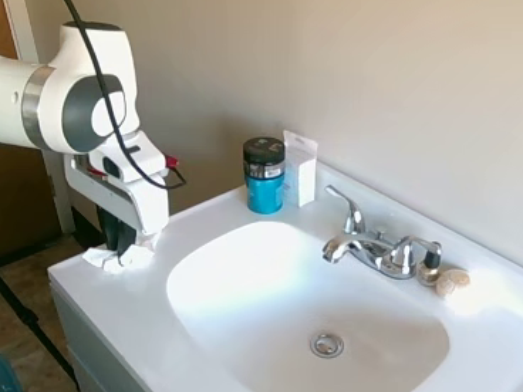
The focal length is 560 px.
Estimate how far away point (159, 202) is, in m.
0.729
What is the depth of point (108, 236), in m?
0.828
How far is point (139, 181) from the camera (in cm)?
71.2
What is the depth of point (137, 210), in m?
0.715
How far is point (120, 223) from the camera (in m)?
0.786
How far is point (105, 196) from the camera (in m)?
0.769
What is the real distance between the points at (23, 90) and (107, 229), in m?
0.275
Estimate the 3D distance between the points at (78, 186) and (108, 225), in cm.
7.0
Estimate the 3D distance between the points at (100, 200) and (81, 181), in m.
0.046
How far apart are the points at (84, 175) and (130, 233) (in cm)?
10.3
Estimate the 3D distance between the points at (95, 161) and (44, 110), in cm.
12.9
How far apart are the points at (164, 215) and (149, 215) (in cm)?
2.3
